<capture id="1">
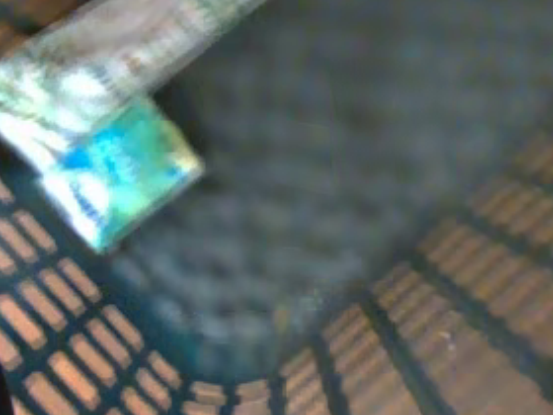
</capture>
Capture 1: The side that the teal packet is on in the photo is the left.
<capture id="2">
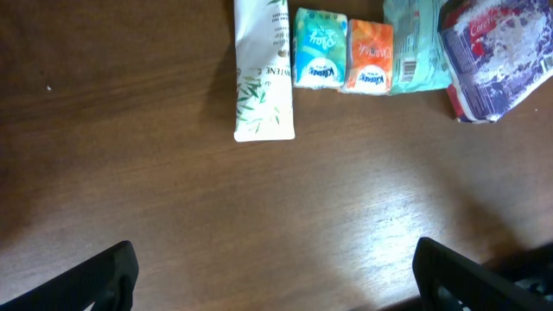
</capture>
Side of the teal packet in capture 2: right.
